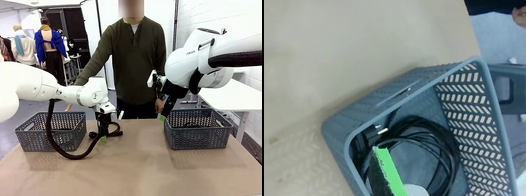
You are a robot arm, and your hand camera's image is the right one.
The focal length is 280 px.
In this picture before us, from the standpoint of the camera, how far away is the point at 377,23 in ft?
1.236

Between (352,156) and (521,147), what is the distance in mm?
1633

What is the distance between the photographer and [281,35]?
1.206ft

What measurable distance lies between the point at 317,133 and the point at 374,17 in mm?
181

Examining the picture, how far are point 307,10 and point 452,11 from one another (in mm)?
210

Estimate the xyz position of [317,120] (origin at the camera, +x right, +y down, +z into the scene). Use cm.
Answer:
(-10.7, 3.3, 37.5)

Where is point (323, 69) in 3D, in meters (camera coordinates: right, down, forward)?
(-0.099, -0.038, 0.373)

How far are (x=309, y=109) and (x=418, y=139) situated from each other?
0.548 ft

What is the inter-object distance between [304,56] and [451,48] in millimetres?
207

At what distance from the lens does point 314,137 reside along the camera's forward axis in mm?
375

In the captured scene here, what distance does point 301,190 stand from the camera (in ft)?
1.232

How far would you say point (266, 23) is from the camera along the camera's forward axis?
365 millimetres

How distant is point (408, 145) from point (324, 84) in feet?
0.507

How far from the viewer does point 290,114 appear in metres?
0.372

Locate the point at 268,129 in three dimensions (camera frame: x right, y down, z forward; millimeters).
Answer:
(-180, 47, 369)

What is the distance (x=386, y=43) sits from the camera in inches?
14.91

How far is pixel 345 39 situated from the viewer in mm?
374

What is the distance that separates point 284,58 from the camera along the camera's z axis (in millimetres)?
369
